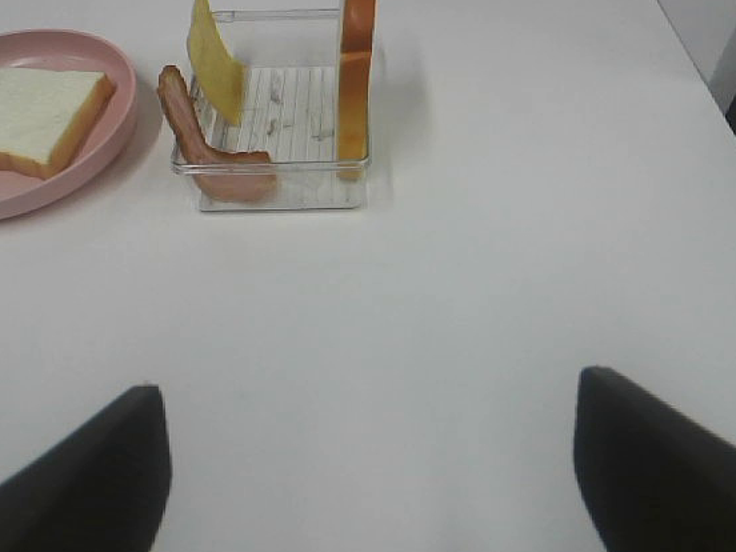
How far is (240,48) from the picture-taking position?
566mm

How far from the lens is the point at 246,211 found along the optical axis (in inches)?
18.61

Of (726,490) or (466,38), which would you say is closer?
(726,490)

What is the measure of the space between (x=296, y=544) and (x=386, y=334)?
12.9 centimetres

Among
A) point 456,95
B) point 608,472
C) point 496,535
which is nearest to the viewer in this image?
point 608,472

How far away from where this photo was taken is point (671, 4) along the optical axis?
625mm

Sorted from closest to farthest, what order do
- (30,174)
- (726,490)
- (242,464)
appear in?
(726,490)
(242,464)
(30,174)

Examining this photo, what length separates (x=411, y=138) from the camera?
0.519 metres

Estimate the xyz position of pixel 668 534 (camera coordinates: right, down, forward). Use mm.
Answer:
(40, 34, 92)

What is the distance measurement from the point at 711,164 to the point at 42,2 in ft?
2.035

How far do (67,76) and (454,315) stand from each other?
36.8cm

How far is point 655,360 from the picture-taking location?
393 millimetres

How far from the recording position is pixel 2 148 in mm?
481

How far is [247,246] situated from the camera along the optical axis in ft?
1.489

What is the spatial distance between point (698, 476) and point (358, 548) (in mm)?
274

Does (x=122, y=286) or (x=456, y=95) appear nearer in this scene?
(x=122, y=286)

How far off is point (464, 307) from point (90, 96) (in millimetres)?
337

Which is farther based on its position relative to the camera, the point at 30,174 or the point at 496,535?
the point at 30,174

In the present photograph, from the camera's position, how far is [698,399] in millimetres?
378

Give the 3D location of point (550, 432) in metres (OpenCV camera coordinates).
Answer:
(0.098, 0.084, 0.366)

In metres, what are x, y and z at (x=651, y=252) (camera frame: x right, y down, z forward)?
(0.186, -0.016, 0.443)

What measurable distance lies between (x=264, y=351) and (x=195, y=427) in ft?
0.192

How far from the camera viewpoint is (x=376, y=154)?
508mm
